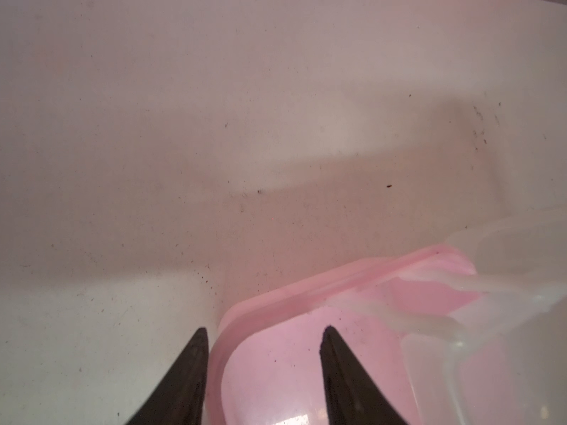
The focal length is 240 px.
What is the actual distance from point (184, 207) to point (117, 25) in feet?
0.461

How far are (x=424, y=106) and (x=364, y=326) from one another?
209 mm

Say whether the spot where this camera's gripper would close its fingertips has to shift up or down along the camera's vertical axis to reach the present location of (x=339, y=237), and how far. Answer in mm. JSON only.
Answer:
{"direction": "up", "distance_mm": 31}

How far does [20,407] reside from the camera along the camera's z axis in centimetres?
12.3

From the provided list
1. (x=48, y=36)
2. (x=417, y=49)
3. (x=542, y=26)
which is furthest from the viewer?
(x=542, y=26)

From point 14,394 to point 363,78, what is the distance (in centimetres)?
33.2

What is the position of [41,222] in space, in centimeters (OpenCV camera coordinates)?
(-15.2, 0.6, 13.6)

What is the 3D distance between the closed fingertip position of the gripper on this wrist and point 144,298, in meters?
0.099

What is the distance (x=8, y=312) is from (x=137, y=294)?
0.225 ft

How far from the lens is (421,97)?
0.252 m

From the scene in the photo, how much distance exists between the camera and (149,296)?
151mm

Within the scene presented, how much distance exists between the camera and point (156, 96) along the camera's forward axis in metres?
0.169

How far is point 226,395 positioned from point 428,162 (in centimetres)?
25.4

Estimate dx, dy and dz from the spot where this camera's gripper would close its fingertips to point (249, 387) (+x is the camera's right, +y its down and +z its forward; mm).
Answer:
(-15, 62, 67)

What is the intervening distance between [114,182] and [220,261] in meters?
0.088

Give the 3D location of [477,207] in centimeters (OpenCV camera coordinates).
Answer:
(19.1, -0.5, 25.4)

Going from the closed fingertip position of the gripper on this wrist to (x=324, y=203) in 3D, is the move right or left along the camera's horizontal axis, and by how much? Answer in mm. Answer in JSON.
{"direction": "right", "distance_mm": 42}

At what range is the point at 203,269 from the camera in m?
0.164

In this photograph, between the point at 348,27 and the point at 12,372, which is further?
the point at 348,27

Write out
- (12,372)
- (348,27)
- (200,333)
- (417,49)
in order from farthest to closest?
1. (417,49)
2. (348,27)
3. (12,372)
4. (200,333)

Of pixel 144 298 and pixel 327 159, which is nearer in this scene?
pixel 144 298

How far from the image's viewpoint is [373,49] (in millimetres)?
243

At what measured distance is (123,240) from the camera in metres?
0.150

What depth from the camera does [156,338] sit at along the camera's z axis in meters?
0.149

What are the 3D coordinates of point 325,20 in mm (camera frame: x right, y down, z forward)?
(40, -173, 230)

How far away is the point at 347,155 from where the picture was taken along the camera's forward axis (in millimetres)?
214
